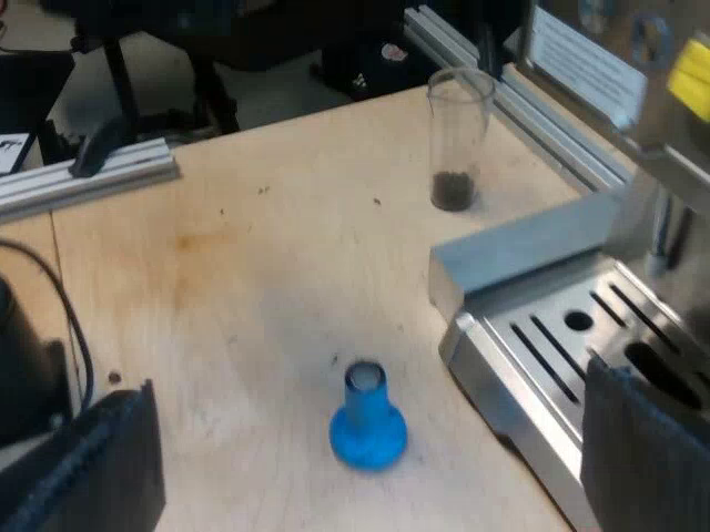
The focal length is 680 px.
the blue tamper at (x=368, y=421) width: 4.4 centimeters.
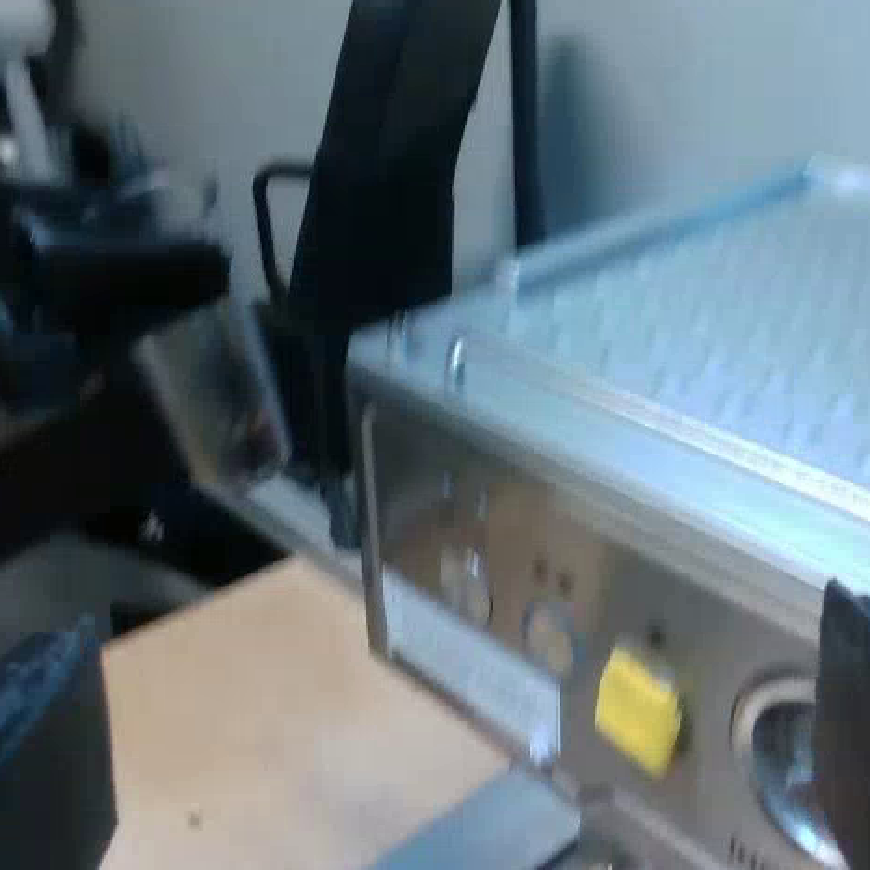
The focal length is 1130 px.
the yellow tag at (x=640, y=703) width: 2.1 centimeters.
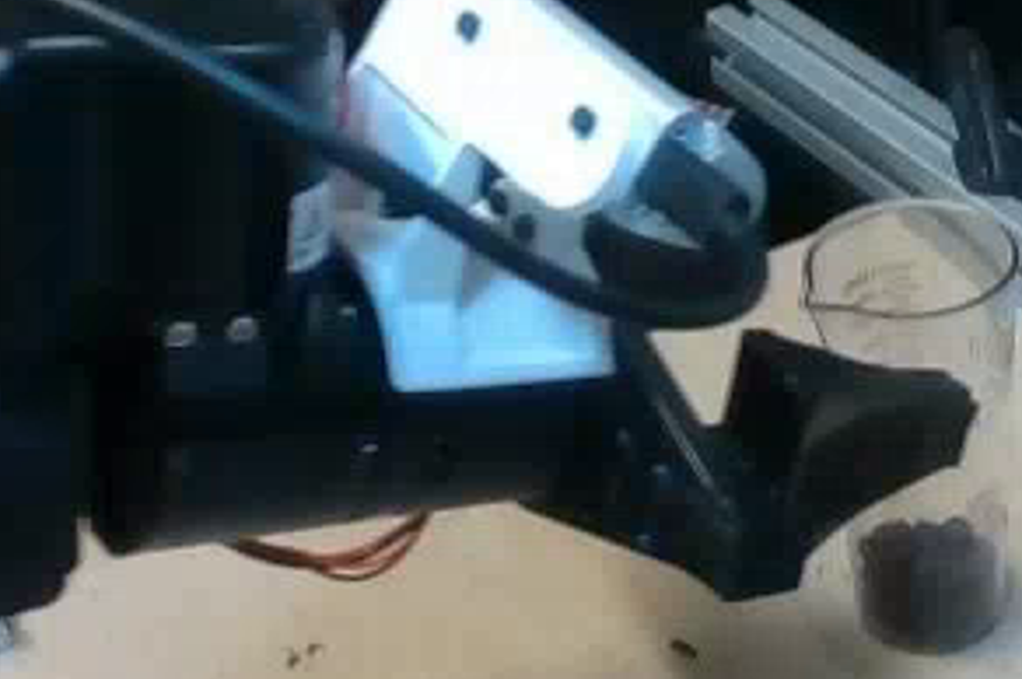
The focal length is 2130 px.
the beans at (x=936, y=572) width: 4.0 centimeters.
